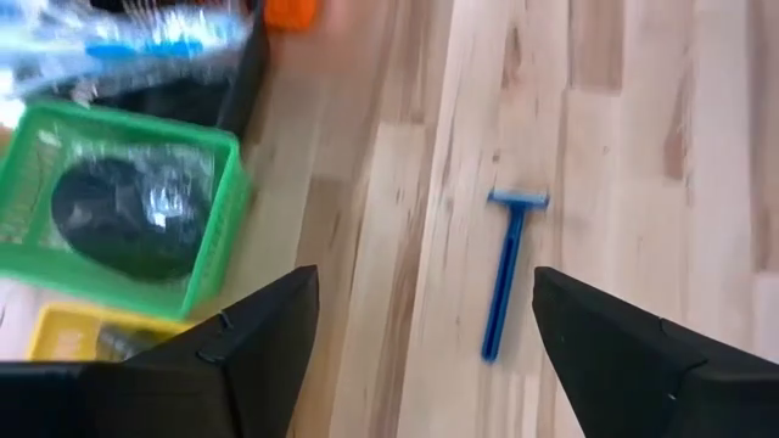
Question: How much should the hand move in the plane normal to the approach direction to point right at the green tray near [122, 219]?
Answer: 18.5 cm to the left, 2.9 cm down

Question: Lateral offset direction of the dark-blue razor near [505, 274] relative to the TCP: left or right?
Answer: right

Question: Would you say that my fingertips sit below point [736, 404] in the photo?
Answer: no

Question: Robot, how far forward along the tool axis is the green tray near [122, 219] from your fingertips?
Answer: 14.1 cm

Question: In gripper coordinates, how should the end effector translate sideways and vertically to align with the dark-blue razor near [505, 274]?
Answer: 6.6 cm to the right, 6.8 cm down

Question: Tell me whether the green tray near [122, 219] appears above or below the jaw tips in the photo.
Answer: above

